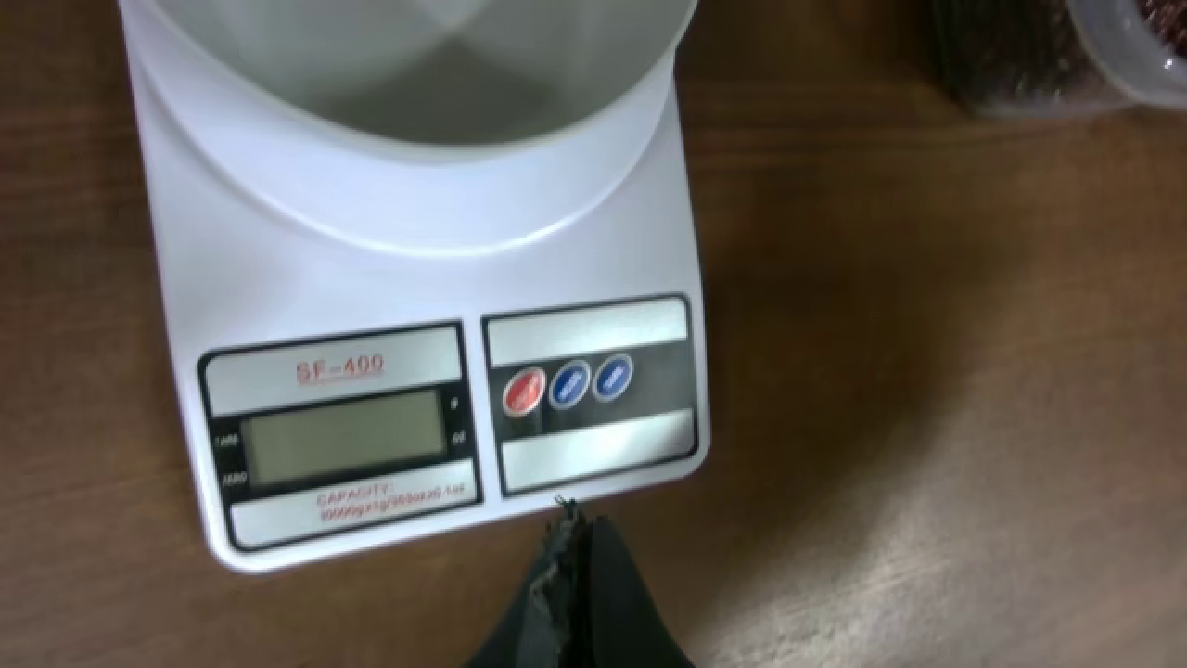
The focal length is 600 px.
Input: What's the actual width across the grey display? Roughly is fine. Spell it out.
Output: two centimetres
